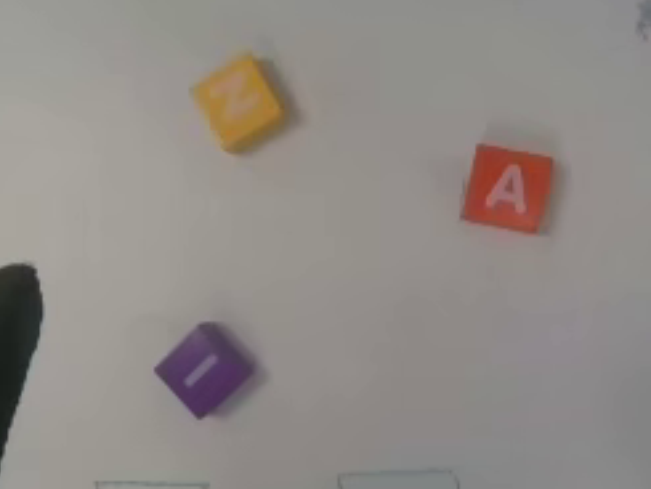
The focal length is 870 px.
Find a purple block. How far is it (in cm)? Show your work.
Pixel: (203, 370)
Edge pixels: (176, 395), (233, 343)
Apparent size = √((233 − 176)² + (395 − 343)²) = 77 px
Actual size ≈ 3.3 cm
Depth = focal length × actual size ÷ apparent size = 870 × 3.3 ÷ 77 = 37.3 cm
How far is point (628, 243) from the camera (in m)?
0.342
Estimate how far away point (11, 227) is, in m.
0.393
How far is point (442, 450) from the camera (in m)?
0.362
